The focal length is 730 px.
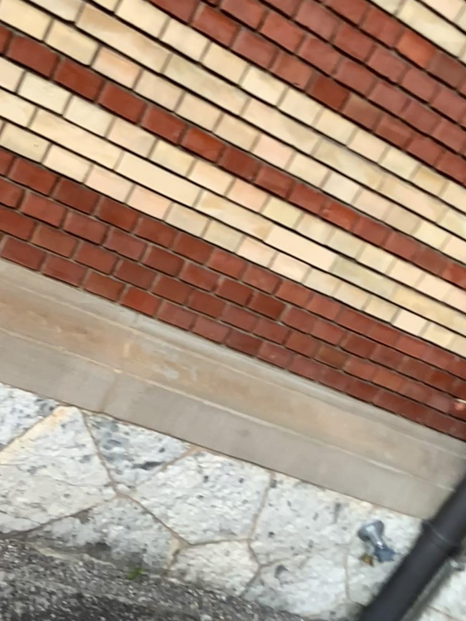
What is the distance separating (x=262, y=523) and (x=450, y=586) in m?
0.71

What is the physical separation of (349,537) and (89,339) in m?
1.26

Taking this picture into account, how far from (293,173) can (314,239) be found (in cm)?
23

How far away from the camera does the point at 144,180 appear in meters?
2.00

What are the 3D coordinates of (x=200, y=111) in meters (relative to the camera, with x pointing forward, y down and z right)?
(1.96, -0.54, -0.09)

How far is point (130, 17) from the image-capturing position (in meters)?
1.80

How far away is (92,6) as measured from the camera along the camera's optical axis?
69.2 inches

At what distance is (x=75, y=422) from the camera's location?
2172 millimetres

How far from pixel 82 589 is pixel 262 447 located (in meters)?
0.71

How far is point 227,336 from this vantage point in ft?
7.59

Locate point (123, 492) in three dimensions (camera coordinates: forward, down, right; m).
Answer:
(2.35, 0.58, -0.35)

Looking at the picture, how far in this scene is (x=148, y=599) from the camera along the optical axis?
2.40 metres

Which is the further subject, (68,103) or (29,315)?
(29,315)

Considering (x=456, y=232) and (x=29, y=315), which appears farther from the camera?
(x=456, y=232)

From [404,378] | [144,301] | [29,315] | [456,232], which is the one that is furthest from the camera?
[404,378]

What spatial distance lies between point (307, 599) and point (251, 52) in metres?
1.99

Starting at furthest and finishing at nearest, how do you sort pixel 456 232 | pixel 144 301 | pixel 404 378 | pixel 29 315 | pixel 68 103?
pixel 404 378 → pixel 456 232 → pixel 144 301 → pixel 29 315 → pixel 68 103

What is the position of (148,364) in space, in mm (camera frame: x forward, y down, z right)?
(2205, 162, -256)

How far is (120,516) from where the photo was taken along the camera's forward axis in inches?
94.0

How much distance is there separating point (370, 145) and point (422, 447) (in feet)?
3.76

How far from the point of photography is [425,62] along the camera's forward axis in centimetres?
208

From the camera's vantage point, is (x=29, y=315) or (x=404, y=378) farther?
(x=404, y=378)

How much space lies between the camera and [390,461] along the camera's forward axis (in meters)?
2.62
